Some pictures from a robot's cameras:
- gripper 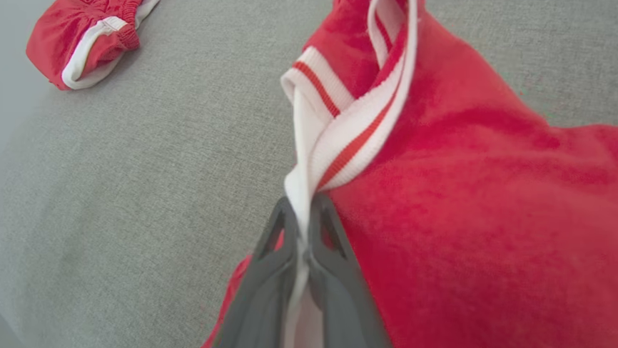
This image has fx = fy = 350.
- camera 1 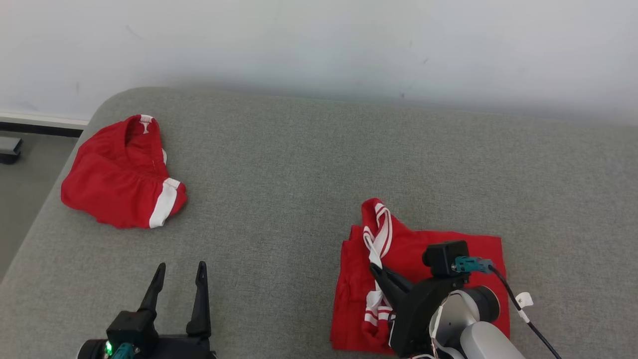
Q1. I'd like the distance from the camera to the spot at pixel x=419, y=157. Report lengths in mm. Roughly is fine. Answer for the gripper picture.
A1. 146mm

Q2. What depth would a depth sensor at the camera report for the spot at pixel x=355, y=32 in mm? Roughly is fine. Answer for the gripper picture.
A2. 128mm

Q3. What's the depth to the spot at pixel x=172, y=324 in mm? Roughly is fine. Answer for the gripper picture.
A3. 183mm

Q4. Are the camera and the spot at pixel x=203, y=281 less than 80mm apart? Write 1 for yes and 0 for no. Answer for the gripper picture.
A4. 0

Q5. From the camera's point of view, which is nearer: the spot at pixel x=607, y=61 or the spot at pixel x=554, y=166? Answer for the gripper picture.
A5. the spot at pixel x=554, y=166

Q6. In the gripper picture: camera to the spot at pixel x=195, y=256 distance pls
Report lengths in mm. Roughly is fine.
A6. 194mm

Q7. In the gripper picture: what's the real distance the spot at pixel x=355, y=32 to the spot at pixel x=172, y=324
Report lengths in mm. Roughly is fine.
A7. 169mm

